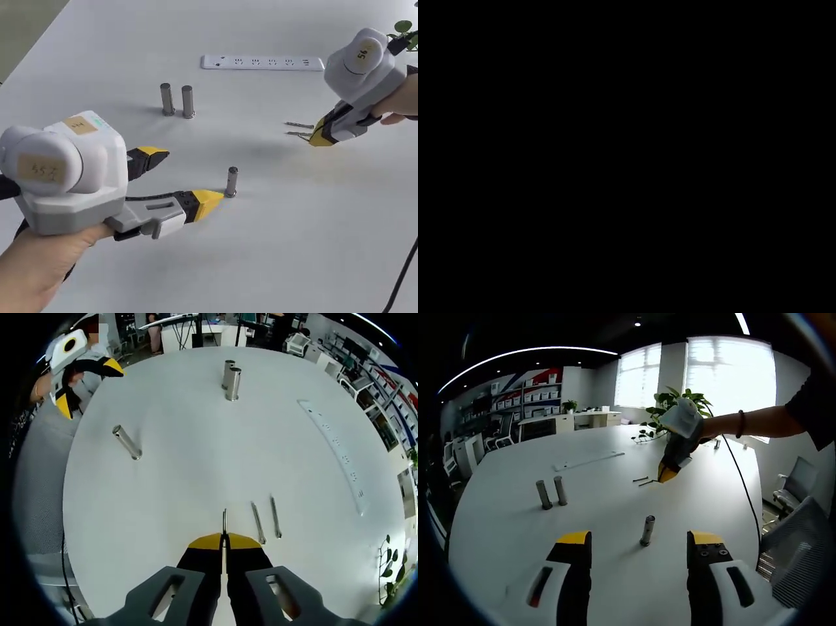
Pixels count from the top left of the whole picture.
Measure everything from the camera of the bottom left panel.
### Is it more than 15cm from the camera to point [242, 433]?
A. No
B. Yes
B

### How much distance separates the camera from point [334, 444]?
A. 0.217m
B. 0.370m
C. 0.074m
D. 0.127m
A

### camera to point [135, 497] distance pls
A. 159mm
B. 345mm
A

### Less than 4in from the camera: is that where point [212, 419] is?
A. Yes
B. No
B

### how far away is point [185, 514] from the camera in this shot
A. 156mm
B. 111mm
A

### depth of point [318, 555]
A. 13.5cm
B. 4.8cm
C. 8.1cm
A

